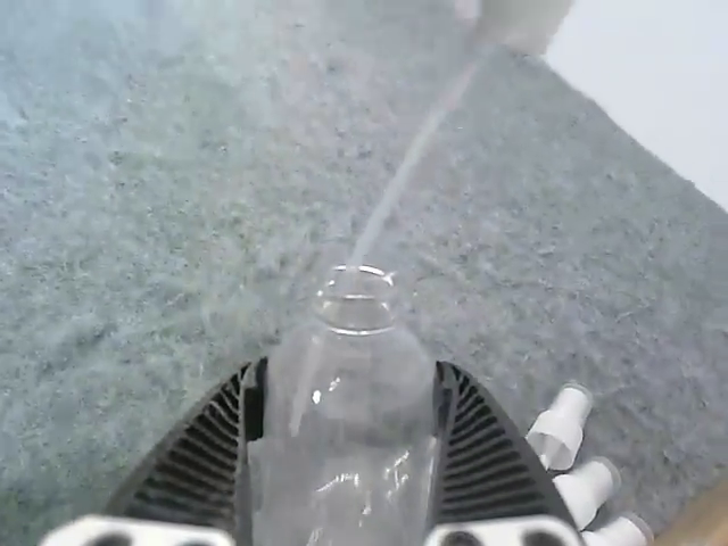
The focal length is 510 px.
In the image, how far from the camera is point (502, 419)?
0.334 ft

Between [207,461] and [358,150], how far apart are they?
28.8 centimetres

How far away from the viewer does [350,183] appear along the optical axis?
0.332 metres

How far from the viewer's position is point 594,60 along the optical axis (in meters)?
0.478

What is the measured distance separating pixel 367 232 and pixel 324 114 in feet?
0.346

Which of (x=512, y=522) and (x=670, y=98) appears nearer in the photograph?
(x=512, y=522)

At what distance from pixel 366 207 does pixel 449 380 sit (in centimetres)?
22.0

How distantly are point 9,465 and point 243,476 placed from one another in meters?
0.170

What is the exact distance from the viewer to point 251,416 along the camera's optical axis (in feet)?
0.359

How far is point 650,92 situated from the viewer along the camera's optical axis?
46.1 cm

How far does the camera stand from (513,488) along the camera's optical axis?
8.4 centimetres

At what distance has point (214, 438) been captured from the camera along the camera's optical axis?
9.5 cm

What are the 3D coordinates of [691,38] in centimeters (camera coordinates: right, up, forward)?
(26.6, 19.8, 43.0)

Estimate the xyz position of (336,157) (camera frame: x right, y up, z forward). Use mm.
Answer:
(-25, 77, 341)

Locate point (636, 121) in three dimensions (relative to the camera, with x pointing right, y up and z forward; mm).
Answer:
(242, 141, 475)

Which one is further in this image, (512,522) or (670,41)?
(670,41)

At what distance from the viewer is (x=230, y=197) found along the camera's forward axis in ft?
0.984

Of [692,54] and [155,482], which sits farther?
[692,54]

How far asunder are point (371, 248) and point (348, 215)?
2.7 cm

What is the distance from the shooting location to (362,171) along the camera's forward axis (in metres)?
0.341
